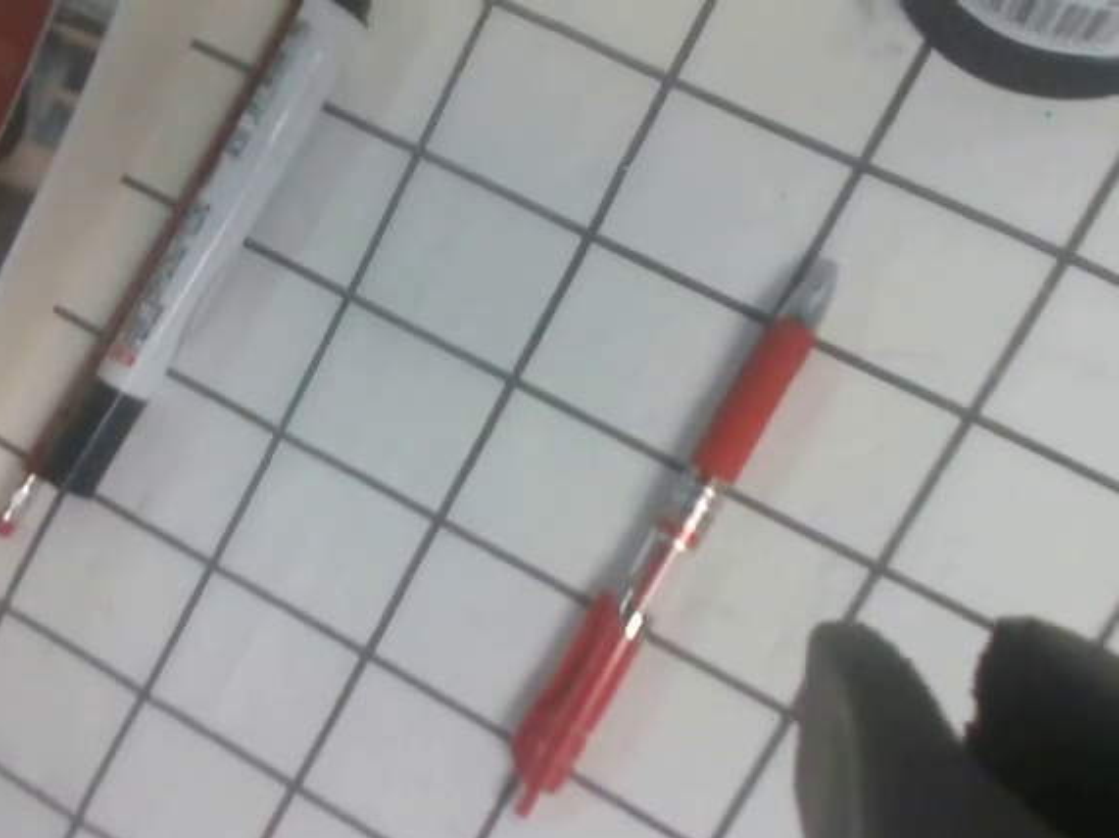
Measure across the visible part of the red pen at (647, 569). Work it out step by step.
True size ≈ 14.5 cm
Opposite edges: (521, 790), (826, 260)
Apparent size = sqrt((826 - 521)^2 + (790 - 260)^2) = 611 px
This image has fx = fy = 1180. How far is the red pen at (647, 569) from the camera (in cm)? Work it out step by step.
Distance from the camera = focal length * true size / apparent size = 1180 * 14.5 / 611 = 28.0 cm
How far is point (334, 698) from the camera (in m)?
0.31
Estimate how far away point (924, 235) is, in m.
0.27
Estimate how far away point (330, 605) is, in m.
0.31
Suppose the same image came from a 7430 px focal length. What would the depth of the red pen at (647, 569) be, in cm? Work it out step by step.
Distance from the camera = focal length * true size / apparent size = 7430 * 14.5 / 611 = 176.3 cm
